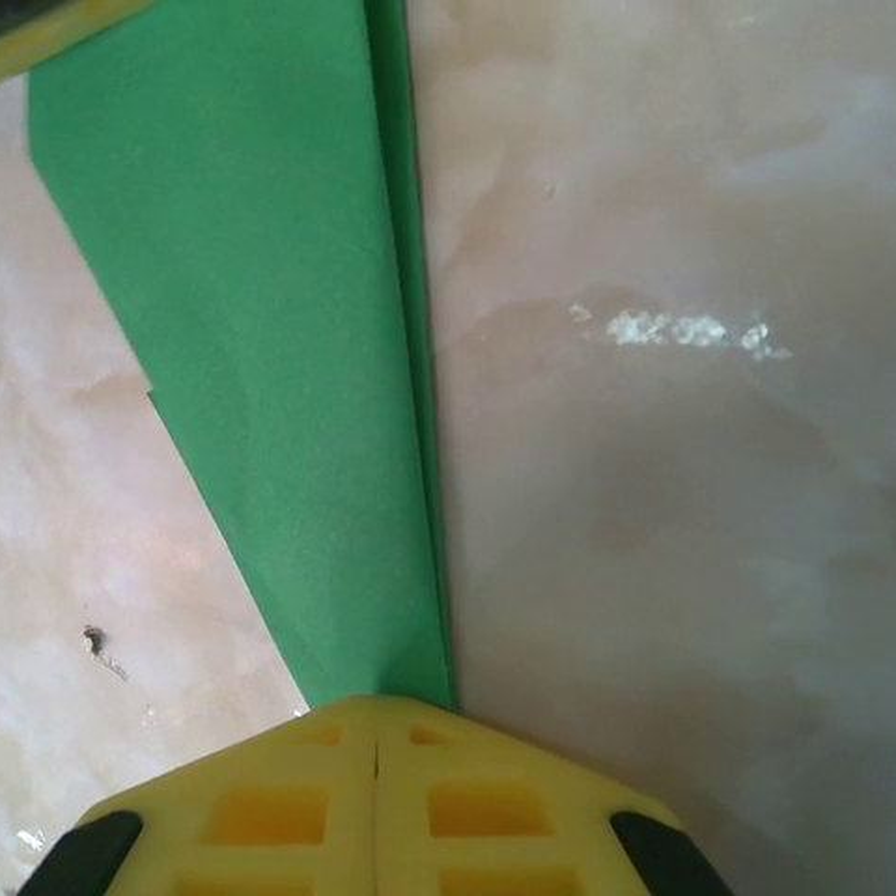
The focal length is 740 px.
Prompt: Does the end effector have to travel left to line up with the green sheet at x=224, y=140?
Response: yep

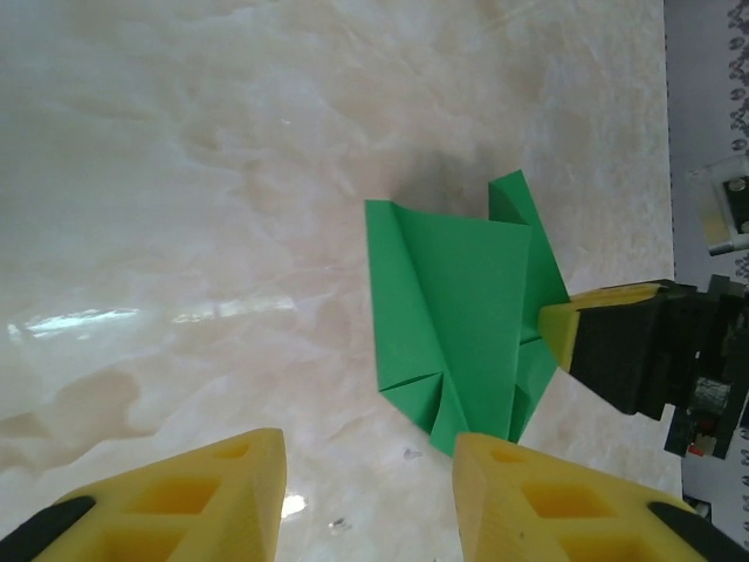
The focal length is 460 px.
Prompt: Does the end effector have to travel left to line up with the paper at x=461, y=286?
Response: nope

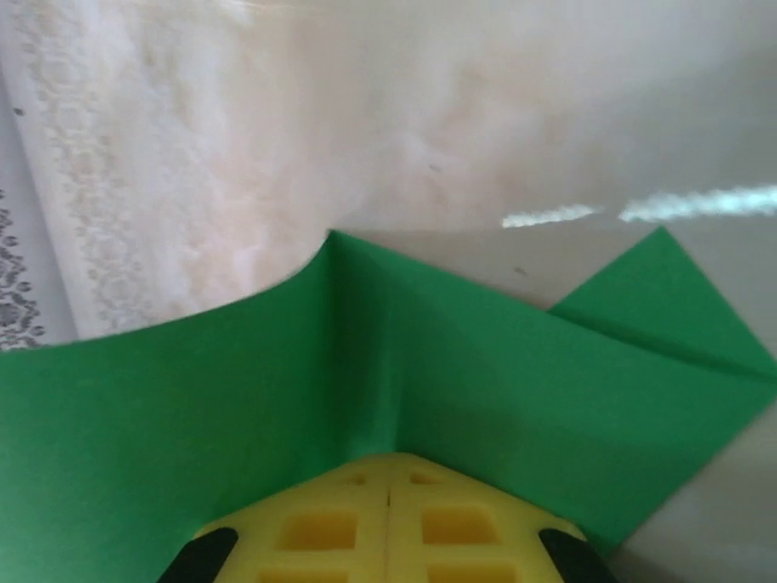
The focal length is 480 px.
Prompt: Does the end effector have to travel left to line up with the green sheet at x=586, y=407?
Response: nope

